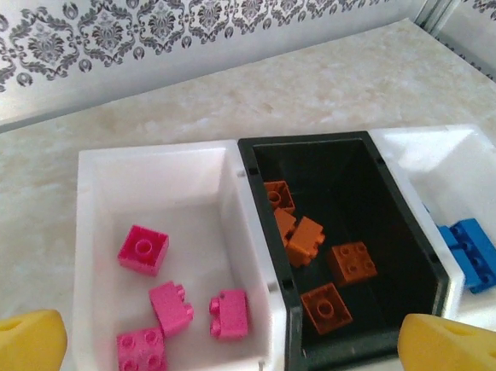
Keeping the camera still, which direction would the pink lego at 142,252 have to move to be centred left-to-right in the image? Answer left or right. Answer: right
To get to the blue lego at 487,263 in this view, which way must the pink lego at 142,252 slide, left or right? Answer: right
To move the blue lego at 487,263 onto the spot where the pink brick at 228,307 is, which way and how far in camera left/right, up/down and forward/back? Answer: left 22.9cm / down 2.3cm / back 4.8cm
